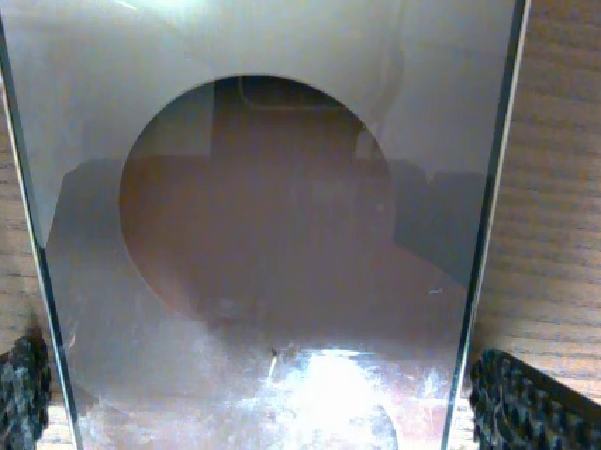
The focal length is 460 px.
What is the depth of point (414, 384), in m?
0.097
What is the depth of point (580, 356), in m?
0.097
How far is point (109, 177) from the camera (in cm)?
8.1
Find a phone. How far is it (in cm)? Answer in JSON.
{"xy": [259, 103], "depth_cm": 7.7}
